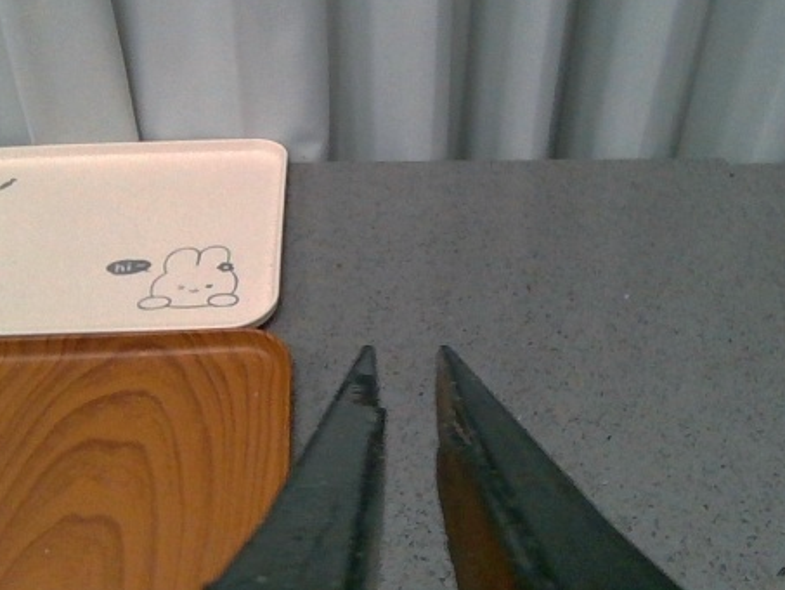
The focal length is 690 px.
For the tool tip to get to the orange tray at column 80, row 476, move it 13.9cm left, 22.6cm down and 15.9cm forward.
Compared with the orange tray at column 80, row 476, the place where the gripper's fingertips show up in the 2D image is higher.
